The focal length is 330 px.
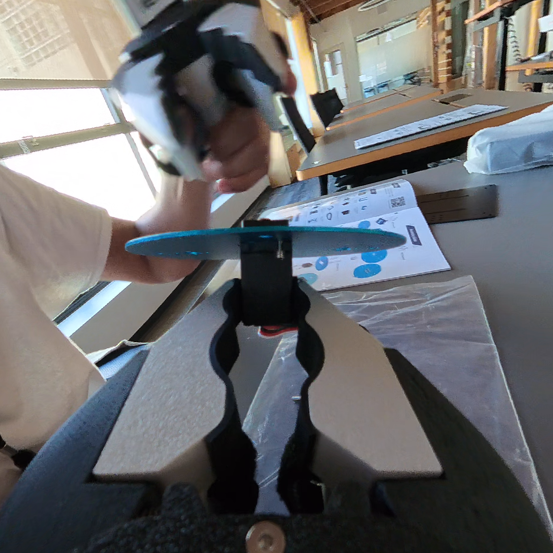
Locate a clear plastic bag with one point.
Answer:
(422, 329)

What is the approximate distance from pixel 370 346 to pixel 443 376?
0.548ft

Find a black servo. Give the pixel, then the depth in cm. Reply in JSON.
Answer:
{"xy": [264, 265], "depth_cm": 12.2}

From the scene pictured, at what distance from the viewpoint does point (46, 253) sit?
384mm

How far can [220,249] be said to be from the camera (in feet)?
0.42

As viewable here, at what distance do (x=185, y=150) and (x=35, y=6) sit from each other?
268.3 centimetres

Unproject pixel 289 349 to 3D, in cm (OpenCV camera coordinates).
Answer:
(1.3, 7.3, 30.4)

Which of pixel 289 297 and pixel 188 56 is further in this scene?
pixel 188 56

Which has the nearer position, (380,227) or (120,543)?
(120,543)

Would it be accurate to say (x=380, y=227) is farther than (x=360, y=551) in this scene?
Yes

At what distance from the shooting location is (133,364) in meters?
0.09

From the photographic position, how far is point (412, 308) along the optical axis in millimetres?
306

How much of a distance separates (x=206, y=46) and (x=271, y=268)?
0.558 feet

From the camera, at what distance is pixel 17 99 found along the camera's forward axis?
1983mm

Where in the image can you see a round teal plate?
(337, 242)

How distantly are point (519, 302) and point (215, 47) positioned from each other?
288mm

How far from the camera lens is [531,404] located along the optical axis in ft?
0.62

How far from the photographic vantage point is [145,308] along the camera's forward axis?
2.28 meters

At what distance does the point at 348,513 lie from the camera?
0.05 m

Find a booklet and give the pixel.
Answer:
(366,223)

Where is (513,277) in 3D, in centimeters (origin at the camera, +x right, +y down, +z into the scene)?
(21.7, 0.5, 30.5)
